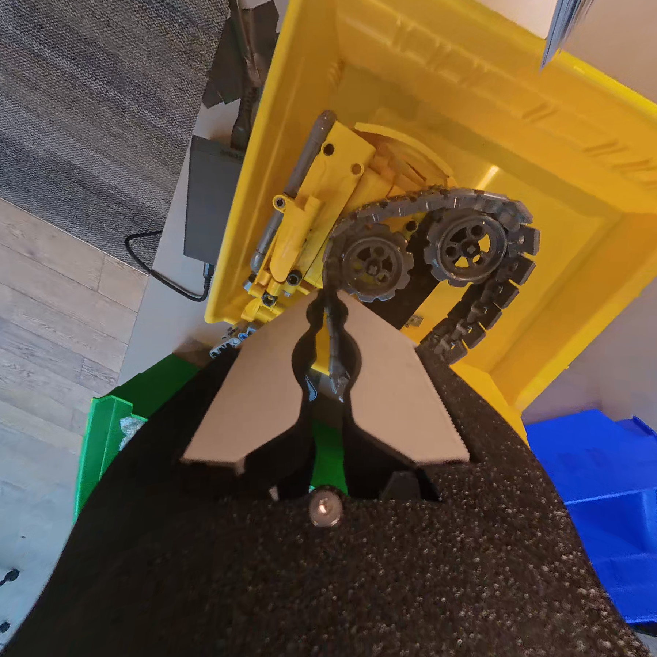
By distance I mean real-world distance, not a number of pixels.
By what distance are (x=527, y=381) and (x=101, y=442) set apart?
42.5 centimetres

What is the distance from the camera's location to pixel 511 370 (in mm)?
294

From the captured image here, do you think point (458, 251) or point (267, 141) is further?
point (267, 141)

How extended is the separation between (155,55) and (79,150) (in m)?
0.37

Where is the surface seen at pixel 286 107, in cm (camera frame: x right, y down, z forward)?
(-2.4, -12.9, 16.9)

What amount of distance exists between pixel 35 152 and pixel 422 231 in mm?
1324

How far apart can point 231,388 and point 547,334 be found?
295 millimetres

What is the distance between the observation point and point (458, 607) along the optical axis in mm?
42

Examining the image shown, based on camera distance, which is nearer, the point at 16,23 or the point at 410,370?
the point at 410,370

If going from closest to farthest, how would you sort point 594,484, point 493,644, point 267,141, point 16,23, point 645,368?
point 493,644 → point 267,141 → point 594,484 → point 645,368 → point 16,23

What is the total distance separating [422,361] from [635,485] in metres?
0.30

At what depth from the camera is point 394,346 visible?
9.7 cm

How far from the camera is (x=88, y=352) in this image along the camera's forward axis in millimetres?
1241

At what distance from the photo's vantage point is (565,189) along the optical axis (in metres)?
0.24

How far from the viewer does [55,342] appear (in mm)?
1237

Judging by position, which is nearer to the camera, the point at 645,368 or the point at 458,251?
the point at 458,251

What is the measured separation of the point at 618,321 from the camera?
0.28 m

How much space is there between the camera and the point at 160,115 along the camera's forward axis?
84.1 cm

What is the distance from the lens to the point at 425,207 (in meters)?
0.13

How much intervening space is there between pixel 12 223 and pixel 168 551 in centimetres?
149.8

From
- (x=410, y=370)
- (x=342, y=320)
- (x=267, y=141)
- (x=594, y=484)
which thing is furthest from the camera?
(x=594, y=484)

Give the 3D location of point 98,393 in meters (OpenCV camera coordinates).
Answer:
(-1.021, 0.286, 1.341)

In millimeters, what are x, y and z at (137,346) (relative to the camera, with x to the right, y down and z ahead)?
(-227, 21, 357)
